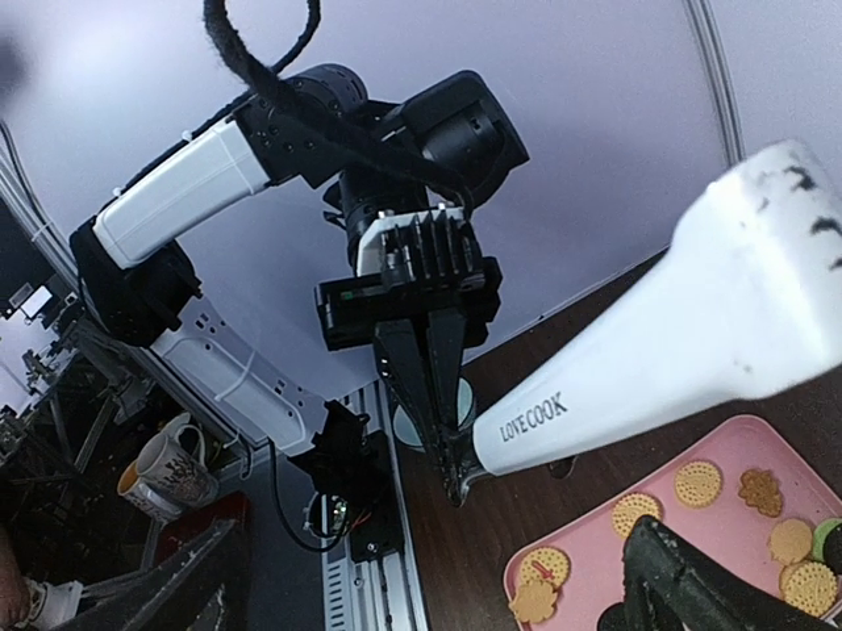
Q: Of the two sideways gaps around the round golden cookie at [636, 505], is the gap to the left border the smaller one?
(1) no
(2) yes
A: 1
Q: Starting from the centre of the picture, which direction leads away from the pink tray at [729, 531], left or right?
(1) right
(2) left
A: 2
